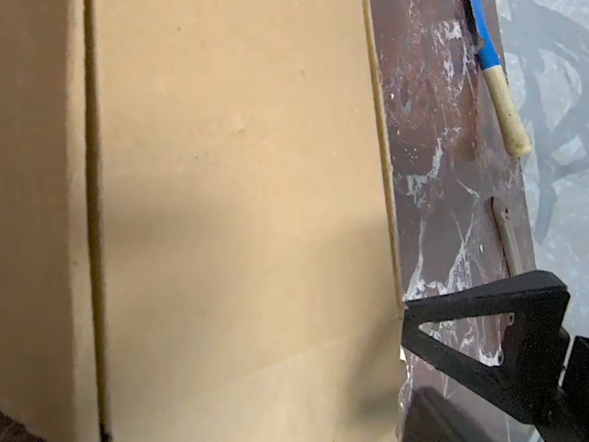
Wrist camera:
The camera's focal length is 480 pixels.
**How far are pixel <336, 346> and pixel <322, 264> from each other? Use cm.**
Approx. 2.7 cm.

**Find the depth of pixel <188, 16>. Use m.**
Approx. 0.126 m.

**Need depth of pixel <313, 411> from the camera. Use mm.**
Approx. 170 mm.

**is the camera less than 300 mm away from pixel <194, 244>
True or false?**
True.

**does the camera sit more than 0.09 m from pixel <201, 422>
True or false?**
True.

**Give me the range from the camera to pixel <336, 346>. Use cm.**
Approx. 18.3 cm.

